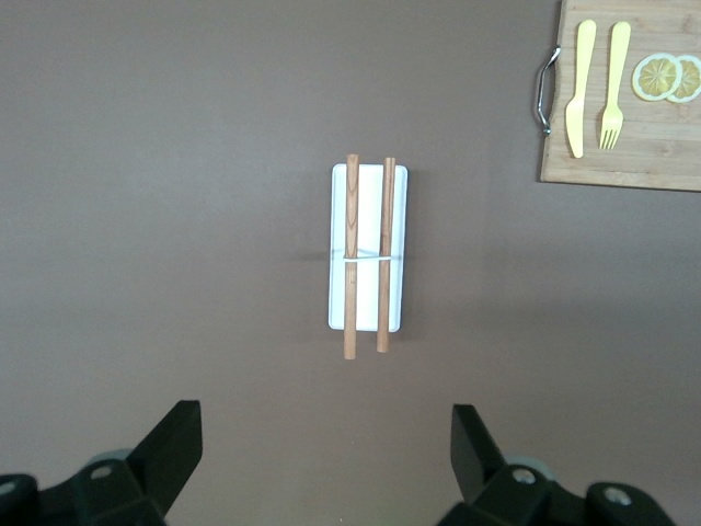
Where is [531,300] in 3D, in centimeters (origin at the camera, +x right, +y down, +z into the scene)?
(26.0, 4.8, 62.0)

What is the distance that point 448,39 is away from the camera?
0.576 m

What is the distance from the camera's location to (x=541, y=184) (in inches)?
23.50

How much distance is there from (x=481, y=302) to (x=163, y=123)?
531 millimetres

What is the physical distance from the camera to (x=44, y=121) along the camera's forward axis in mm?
617

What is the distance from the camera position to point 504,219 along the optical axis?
606 millimetres

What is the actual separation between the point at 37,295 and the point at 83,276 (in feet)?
0.271

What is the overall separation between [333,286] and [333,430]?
0.230 meters

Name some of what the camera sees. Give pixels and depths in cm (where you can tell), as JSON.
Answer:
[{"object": "tray", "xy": [398, 218]}, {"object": "sticks", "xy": [351, 252], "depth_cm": 49.7}]

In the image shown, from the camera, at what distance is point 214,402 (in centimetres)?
66.5

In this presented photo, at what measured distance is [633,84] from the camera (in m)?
0.561

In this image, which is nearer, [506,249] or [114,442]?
[506,249]

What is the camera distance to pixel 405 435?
0.658 m

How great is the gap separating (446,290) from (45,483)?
0.725 metres

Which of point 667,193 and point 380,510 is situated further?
point 380,510

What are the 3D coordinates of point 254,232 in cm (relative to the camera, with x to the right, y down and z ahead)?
(-14.6, -5.1, 62.6)

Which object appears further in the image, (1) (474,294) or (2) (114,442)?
(2) (114,442)

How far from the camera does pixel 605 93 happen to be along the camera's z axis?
56.5cm
